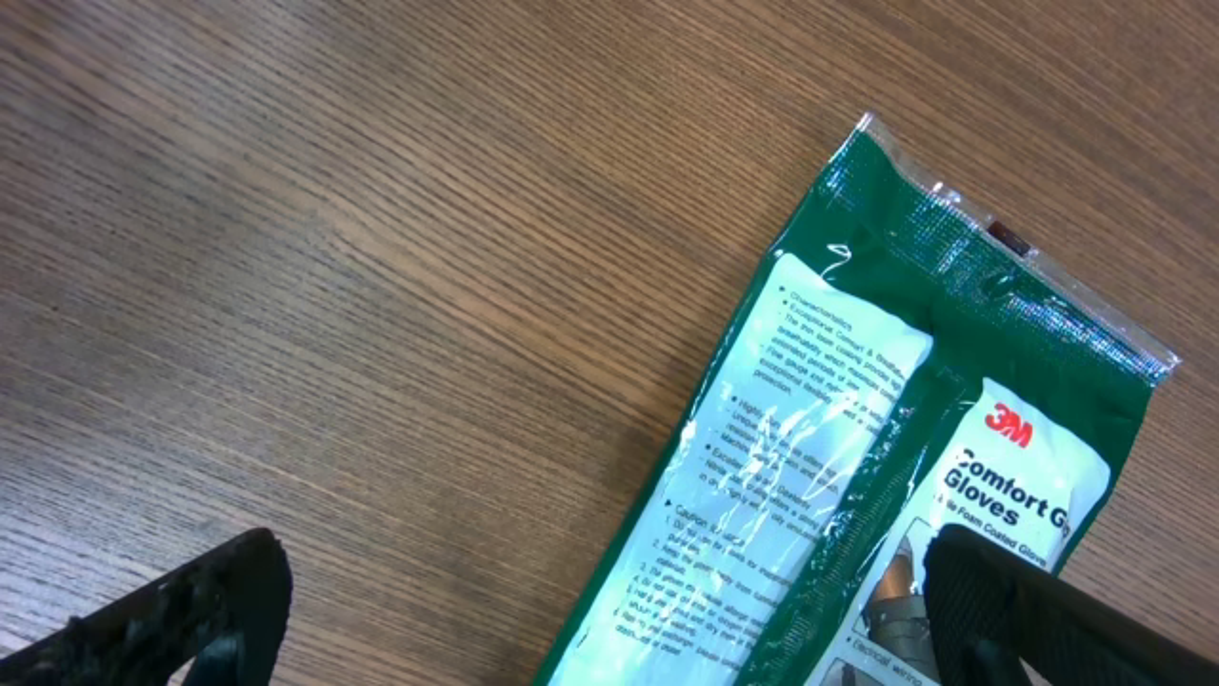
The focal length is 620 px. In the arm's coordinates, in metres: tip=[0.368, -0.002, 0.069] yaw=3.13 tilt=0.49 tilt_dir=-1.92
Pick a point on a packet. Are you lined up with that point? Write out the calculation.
Packet: pixel (928, 382)
Spot straight below the gripper: (557, 463)
Error right in the picture: about 0.108 m
Error up in the picture: about 0.024 m
Picture right, in the arm's axes = (cos(yaw), sin(yaw)) = (cos(3.13), sin(3.13)) = (-1.000, 0.012)
Picture up, in the arm's axes = (-sin(yaw), cos(yaw)) = (-0.012, -1.000)
Move = error right * picture right + error up * picture up = 0.108 * (-1.000, 0.012) + 0.024 * (-0.012, -1.000) = (-0.108, -0.023) m
New position = tip + move = (0.368, -0.002) + (-0.108, -0.023) = (0.260, -0.025) m
Length of the move = sqrt((-0.108)^2 + (-0.023)^2) = 0.110 m
Lined up (within 0.02 m)? 0.110 >= 0.02, so no
